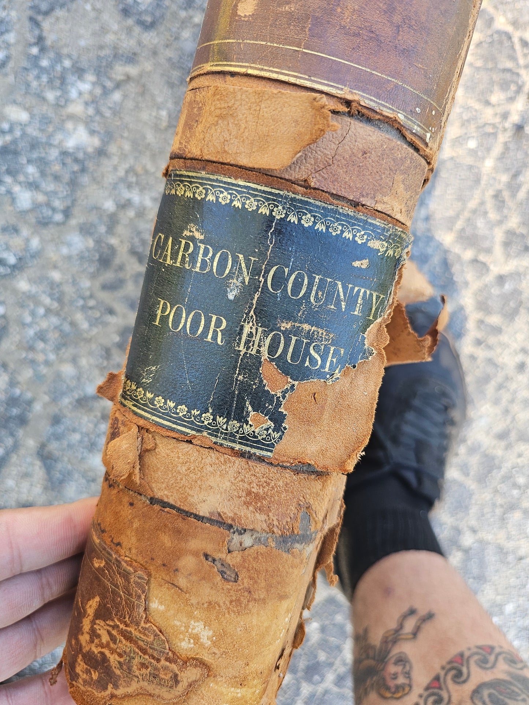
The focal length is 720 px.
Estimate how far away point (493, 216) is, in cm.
48.7
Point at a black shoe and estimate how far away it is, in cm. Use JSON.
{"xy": [403, 459], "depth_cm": 50.7}
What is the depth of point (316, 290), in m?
0.287
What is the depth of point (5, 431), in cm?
46.8
